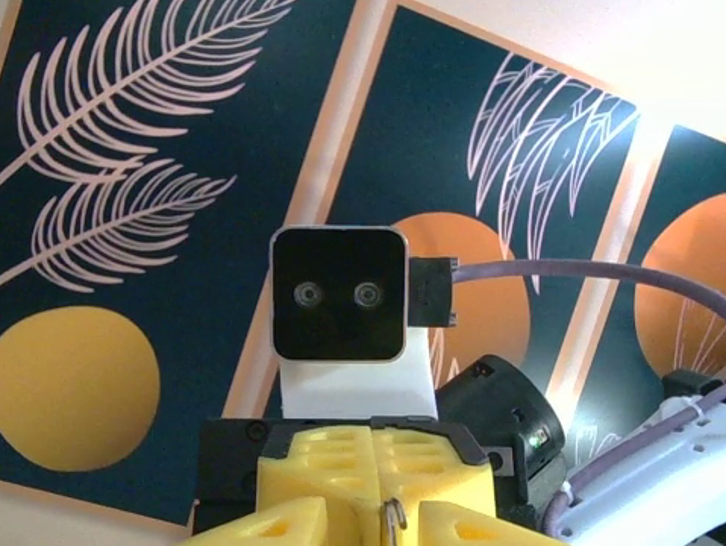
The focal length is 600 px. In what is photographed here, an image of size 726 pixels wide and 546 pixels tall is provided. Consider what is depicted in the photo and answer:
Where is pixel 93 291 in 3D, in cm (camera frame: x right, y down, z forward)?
(-28.0, 2.0, 62.1)

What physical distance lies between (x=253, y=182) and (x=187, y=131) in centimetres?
8.5

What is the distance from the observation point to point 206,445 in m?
0.17

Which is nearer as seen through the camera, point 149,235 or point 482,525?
point 482,525

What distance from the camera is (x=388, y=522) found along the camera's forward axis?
0.312ft

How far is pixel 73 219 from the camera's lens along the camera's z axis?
615 millimetres

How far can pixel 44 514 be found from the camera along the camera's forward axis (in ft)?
2.03

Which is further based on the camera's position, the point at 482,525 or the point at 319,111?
the point at 319,111

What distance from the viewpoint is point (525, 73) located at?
0.68 metres

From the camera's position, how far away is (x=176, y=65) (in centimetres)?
62.3

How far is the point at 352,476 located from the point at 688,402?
30.4 cm

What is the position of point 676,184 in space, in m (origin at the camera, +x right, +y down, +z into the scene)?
(0.373, -0.105, 0.715)

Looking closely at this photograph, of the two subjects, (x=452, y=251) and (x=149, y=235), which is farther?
(x=452, y=251)

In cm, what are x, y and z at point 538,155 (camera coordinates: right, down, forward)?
(19.9, -13.2, 68.7)

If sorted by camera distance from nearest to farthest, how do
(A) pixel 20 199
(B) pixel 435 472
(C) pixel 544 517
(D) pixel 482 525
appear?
(D) pixel 482 525 → (B) pixel 435 472 → (C) pixel 544 517 → (A) pixel 20 199

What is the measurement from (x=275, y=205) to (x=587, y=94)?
0.38m

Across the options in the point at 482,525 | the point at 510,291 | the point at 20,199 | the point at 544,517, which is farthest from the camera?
the point at 510,291

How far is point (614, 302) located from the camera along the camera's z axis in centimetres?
71.0

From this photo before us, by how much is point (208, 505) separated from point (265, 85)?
54.0cm

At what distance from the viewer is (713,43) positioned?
0.72m

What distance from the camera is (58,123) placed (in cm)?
60.9

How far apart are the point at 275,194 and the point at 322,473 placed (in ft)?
1.81
